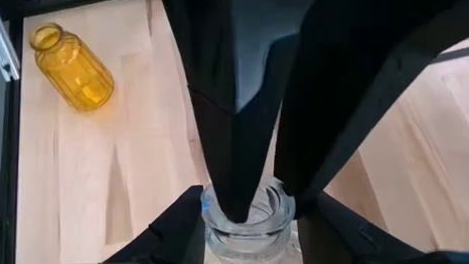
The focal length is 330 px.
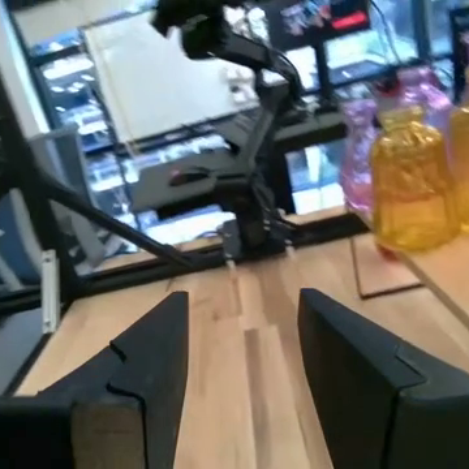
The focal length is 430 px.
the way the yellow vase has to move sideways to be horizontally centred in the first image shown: right.
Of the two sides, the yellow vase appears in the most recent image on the right.
